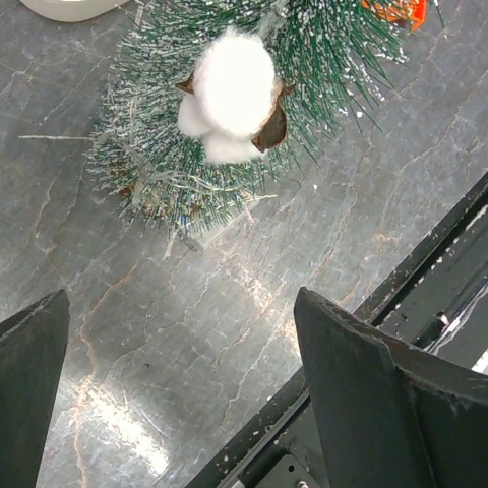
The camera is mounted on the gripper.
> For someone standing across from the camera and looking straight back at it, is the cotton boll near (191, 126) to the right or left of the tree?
right
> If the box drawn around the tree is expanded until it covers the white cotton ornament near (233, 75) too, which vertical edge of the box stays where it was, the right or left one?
right
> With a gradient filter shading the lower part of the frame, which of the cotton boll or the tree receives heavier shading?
the cotton boll
